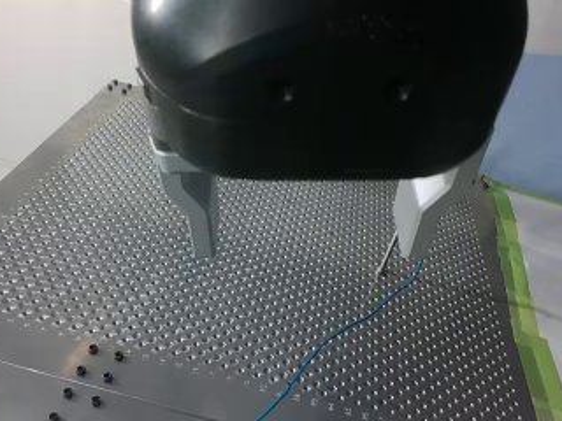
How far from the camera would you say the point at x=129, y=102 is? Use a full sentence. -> The distance between the lens and the point at x=129, y=102 is 108.1 centimetres.
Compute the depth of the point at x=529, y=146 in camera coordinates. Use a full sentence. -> The camera is separated from the point at x=529, y=146 by 129.9 centimetres.
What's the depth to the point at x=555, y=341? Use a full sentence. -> The point at x=555, y=341 lies at roughly 77.5 centimetres from the camera.
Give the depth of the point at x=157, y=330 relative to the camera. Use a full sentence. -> Looking through the camera, the point at x=157, y=330 is about 63.6 centimetres away.
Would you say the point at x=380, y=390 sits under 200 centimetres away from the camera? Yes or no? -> yes
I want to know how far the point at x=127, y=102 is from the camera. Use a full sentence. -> The point at x=127, y=102 has a depth from the camera of 107.8 centimetres.
